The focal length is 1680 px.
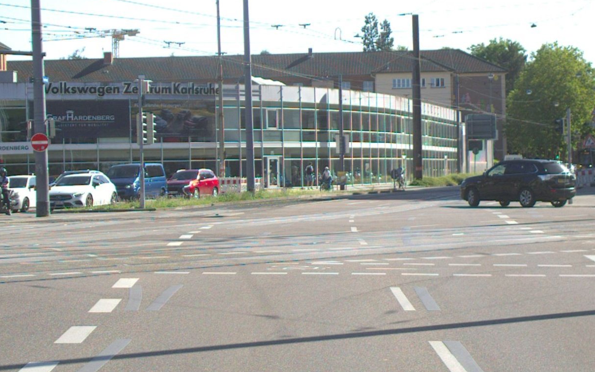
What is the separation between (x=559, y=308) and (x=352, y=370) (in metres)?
5.86

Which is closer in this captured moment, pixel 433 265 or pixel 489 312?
pixel 489 312

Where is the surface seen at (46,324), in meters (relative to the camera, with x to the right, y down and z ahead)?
(-2.54, 1.39, 17.00)

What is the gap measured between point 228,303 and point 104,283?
3.26m

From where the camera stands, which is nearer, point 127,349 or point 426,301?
point 127,349

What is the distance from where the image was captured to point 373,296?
65.6 ft

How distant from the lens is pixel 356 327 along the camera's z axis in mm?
16592

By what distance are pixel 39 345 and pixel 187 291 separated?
5402 mm

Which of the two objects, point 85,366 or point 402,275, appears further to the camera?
point 402,275

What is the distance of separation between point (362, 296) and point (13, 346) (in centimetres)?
590

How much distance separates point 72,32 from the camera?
181ft

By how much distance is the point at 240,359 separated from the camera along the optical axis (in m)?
13.9

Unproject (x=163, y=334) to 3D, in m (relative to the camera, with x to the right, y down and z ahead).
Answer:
(-1.28, 1.41, 16.05)

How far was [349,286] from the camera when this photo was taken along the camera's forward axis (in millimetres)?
21327

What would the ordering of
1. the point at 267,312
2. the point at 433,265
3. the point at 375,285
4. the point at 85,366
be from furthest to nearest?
the point at 433,265, the point at 375,285, the point at 267,312, the point at 85,366

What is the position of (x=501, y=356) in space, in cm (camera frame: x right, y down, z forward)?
(176, 145, 1450)

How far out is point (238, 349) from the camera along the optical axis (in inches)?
581

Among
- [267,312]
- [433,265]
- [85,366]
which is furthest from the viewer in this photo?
[433,265]

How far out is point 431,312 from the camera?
1818 cm

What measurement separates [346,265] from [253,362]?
1104 centimetres

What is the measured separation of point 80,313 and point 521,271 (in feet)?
26.3

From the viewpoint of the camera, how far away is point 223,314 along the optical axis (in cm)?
1797

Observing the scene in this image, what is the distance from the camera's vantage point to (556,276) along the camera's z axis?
22.9 m
